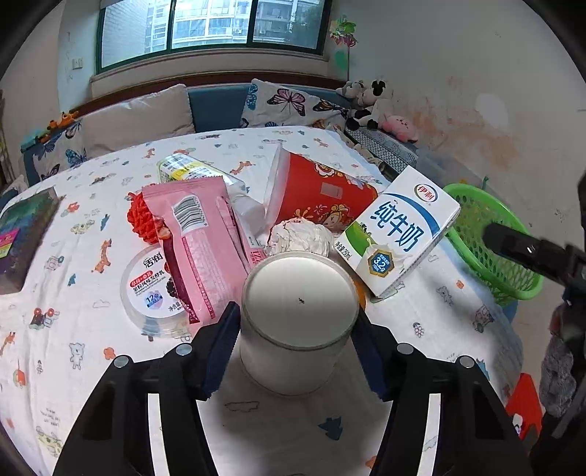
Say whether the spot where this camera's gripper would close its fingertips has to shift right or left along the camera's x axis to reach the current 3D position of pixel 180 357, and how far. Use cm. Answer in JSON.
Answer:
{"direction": "left", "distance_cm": 4.1}

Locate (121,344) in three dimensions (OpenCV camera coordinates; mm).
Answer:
(-140, 78, 133)

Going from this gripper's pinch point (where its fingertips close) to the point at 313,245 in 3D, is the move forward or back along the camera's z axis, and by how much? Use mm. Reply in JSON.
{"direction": "forward", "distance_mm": 47}

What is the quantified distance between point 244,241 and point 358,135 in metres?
1.269

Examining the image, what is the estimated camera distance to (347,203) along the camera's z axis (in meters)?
0.214

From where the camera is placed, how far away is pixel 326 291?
0.342 feet

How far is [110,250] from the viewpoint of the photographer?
7.69 inches

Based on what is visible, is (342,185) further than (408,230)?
Yes

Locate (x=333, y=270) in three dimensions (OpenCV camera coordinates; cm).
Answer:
(2.0, 1.1, 11.2)

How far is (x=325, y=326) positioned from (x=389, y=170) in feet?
3.694

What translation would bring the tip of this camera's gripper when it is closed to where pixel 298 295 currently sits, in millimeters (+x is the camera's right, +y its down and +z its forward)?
(3, -14, -28)

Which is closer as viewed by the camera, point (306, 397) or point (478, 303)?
point (306, 397)

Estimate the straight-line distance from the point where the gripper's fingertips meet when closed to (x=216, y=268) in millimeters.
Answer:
57

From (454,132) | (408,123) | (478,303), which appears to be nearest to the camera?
(478,303)

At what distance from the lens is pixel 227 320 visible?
97mm

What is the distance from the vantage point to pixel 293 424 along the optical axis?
0.118m

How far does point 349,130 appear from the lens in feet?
3.928

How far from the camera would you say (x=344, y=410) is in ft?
0.418

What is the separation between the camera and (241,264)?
0.510ft

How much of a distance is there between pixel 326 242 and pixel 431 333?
0.448ft

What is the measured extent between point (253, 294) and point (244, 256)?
65mm

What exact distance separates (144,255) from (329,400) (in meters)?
0.197

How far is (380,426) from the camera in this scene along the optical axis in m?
0.117

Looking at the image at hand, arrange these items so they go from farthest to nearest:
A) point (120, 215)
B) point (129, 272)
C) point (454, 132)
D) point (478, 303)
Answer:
point (454, 132), point (120, 215), point (478, 303), point (129, 272)

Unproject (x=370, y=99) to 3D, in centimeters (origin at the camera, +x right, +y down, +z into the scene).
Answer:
(46.0, -88.4, 106.3)

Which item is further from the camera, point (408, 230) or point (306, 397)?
point (408, 230)

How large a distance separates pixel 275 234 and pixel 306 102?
45.70 inches
